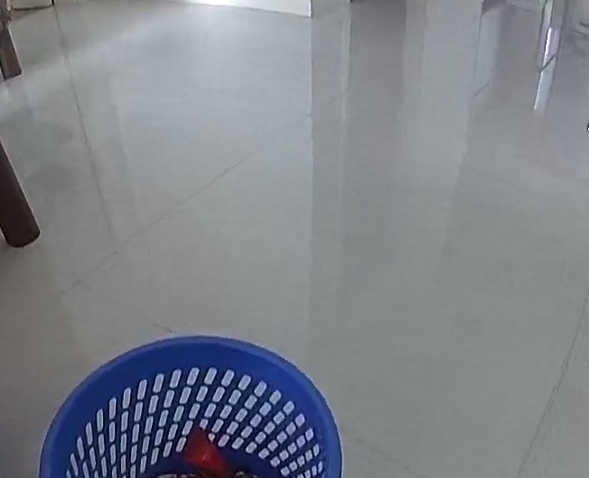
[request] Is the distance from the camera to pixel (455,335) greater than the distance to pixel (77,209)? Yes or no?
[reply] No
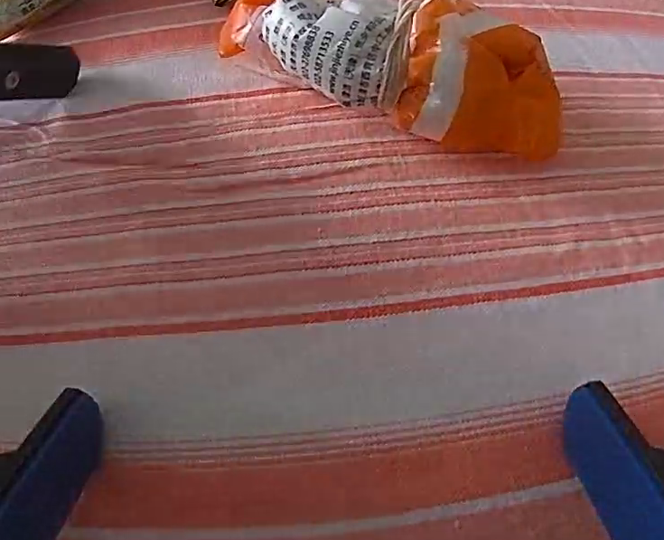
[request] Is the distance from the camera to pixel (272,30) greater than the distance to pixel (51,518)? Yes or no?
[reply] Yes
